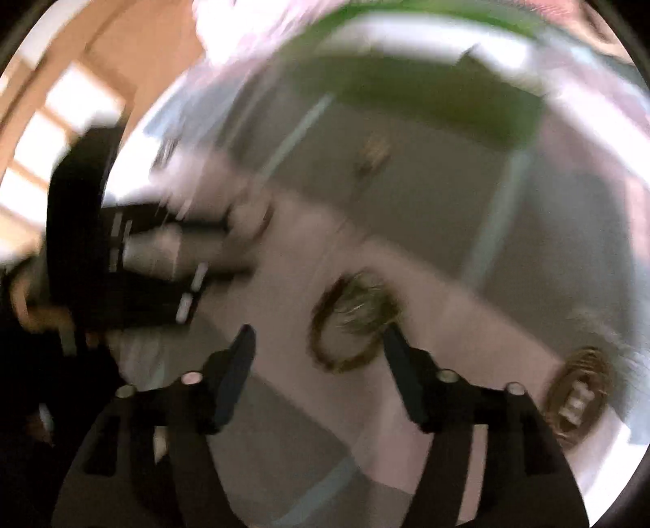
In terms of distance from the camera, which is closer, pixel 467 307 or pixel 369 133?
pixel 467 307

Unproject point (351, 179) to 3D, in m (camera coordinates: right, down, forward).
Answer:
(0.024, -0.068, 0.192)

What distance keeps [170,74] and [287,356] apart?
73.3 centimetres

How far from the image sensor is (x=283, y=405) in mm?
157

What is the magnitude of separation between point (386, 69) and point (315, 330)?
0.216 metres

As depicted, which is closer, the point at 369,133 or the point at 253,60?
the point at 369,133

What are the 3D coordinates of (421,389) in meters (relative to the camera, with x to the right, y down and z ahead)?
(0.031, 0.039, 0.066)

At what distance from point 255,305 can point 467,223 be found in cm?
16.8

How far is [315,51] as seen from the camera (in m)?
0.189

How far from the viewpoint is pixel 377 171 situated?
0.186 metres

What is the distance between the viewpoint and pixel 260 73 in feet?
1.021

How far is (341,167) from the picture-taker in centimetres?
19.9

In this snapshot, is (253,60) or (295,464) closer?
(295,464)

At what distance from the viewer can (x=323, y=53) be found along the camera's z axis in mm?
182

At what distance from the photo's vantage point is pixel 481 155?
6.20 inches

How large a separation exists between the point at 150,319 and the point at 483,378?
197 mm

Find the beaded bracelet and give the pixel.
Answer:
[352, 321]

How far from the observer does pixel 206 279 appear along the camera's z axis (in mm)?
152
